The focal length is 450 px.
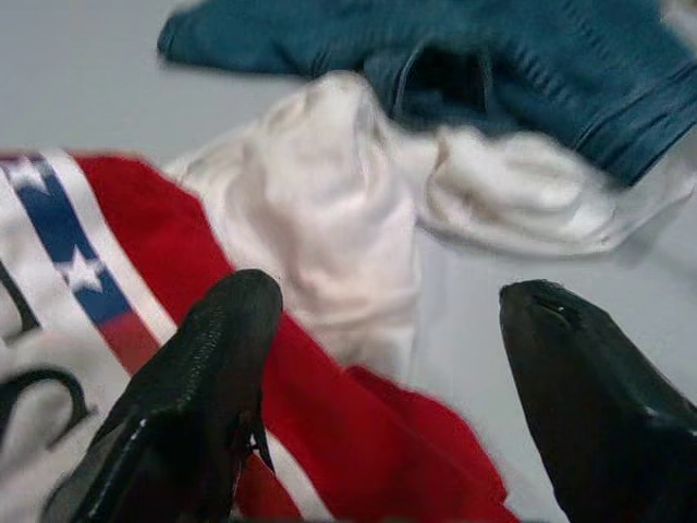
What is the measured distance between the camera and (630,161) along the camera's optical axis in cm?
20.9

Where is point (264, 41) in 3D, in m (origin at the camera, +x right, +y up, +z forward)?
(-0.062, 0.152, 0.303)

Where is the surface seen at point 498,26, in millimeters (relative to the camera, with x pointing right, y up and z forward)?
(84, 139, 258)

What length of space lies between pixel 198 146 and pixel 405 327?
16.2cm

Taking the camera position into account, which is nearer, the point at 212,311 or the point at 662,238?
the point at 212,311

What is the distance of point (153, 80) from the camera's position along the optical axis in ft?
0.950

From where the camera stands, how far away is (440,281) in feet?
0.648

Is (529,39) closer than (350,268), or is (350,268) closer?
(350,268)

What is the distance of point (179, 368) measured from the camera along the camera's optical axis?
0.064 metres

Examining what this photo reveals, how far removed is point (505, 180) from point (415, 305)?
81mm

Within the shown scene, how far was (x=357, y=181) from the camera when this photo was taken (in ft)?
0.612

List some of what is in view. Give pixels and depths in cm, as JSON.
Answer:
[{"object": "white cloth", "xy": [326, 207], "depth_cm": 18.0}]

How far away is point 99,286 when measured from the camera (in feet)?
0.496

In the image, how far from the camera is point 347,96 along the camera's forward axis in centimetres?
21.2

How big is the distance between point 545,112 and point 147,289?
0.662 ft

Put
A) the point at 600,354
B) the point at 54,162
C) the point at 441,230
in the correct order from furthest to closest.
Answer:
the point at 441,230 → the point at 54,162 → the point at 600,354

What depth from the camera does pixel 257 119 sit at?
26.7cm

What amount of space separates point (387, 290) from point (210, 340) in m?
0.107
